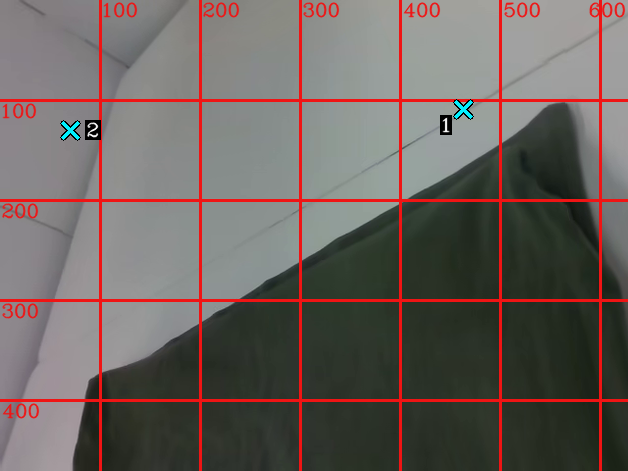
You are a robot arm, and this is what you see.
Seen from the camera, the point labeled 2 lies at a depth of 1.081 m.
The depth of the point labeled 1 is 0.377 m.
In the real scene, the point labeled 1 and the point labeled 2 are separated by 0.894 m, point to point.
